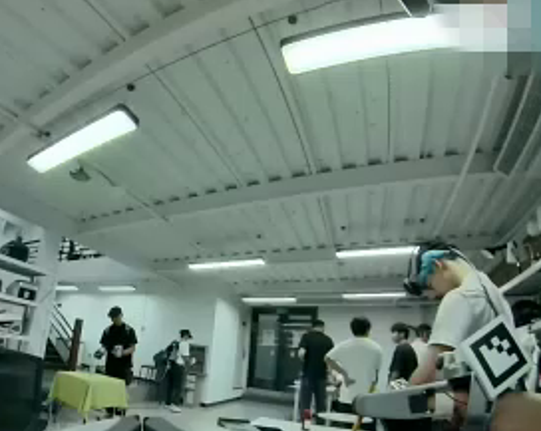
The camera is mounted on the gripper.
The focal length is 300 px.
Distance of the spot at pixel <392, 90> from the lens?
2.40 m
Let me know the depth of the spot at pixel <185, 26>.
1.59 m
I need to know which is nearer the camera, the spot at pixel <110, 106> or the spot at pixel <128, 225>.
The spot at pixel <110, 106>
